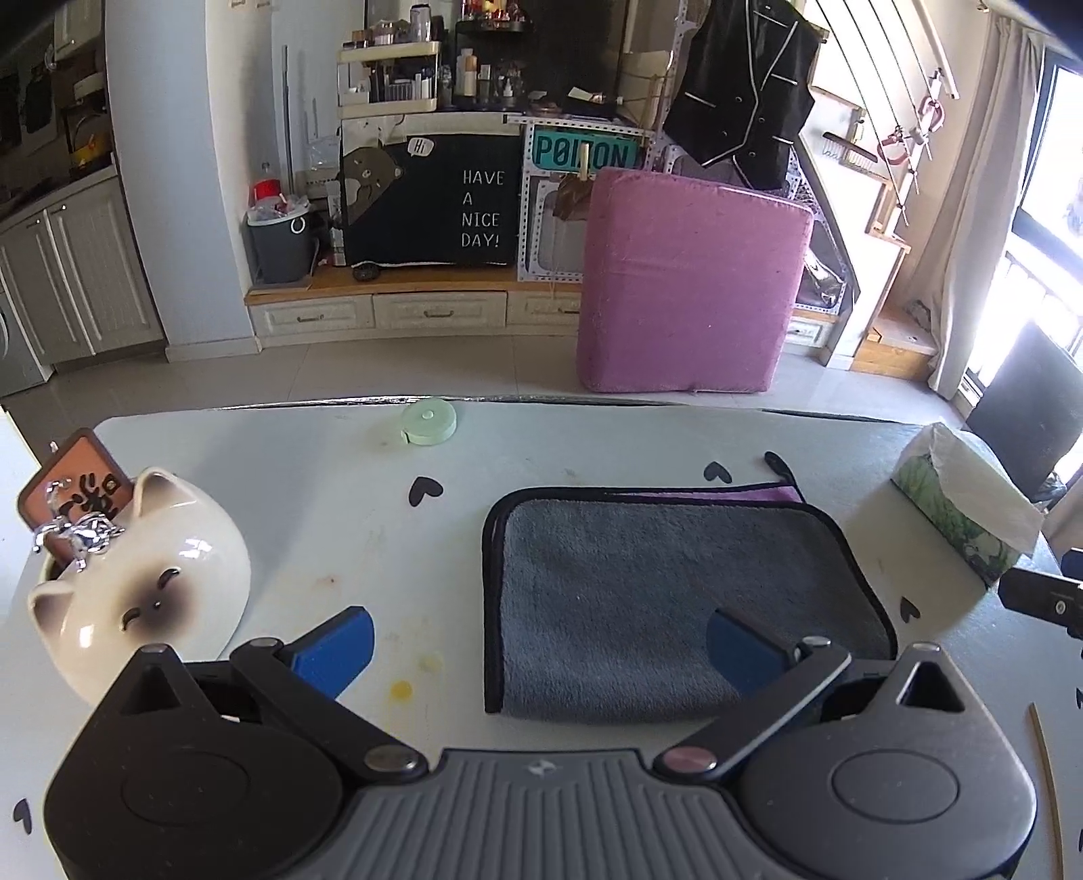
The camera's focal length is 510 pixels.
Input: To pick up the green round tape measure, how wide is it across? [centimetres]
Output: 5 cm
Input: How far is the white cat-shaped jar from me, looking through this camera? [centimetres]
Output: 21 cm
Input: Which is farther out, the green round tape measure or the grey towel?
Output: The green round tape measure
